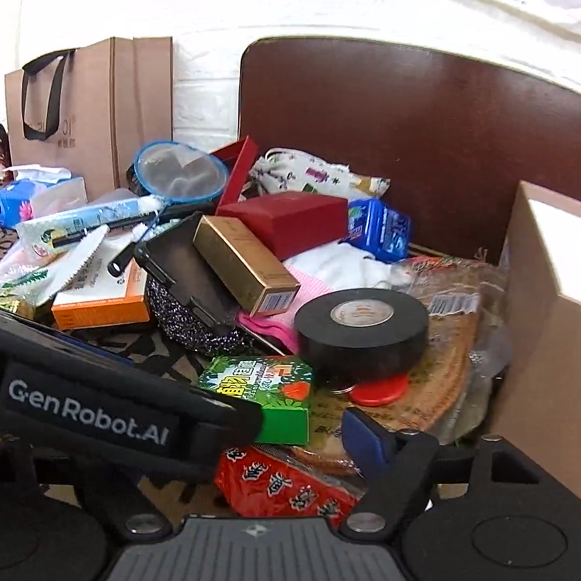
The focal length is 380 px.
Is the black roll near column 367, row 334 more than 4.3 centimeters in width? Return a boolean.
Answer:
true
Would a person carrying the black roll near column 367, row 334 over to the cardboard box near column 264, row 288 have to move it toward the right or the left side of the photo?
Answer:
left
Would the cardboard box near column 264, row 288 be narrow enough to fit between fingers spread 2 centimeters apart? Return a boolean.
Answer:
false
